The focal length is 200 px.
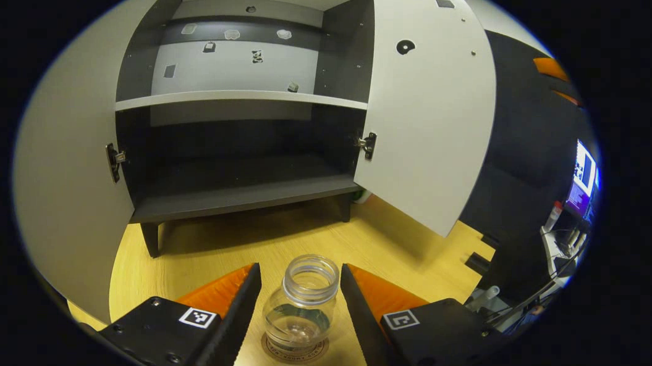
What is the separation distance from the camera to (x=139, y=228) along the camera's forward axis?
305mm

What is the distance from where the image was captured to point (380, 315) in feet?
0.253

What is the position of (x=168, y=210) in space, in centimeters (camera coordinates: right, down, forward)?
(-24.7, 5.0, 23.7)

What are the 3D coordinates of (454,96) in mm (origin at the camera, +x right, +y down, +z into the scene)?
(198, -145, 224)

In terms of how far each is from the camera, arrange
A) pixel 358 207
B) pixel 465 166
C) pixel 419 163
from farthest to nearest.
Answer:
1. pixel 358 207
2. pixel 419 163
3. pixel 465 166

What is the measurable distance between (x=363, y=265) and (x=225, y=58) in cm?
66.8

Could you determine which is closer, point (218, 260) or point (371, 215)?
point (218, 260)

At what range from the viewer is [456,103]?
22.5 cm

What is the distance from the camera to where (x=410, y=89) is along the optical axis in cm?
28.4

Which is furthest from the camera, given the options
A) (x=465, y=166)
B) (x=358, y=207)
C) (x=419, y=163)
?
(x=358, y=207)

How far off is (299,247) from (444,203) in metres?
0.286

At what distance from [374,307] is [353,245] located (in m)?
0.336

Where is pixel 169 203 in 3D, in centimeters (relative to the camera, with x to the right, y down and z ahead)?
(-26.1, 4.0, 25.4)

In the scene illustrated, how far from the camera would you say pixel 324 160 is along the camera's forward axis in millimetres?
539

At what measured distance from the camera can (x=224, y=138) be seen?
0.489 metres

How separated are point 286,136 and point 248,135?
11.8cm

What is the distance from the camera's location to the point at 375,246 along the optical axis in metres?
0.416

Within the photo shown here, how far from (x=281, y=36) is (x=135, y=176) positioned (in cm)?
56.9

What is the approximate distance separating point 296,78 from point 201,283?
0.634m

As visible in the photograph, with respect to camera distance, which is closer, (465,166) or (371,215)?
(465,166)

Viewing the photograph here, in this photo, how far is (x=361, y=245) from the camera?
41.3 cm

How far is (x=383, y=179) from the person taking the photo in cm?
36.8

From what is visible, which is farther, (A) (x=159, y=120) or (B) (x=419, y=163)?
(A) (x=159, y=120)
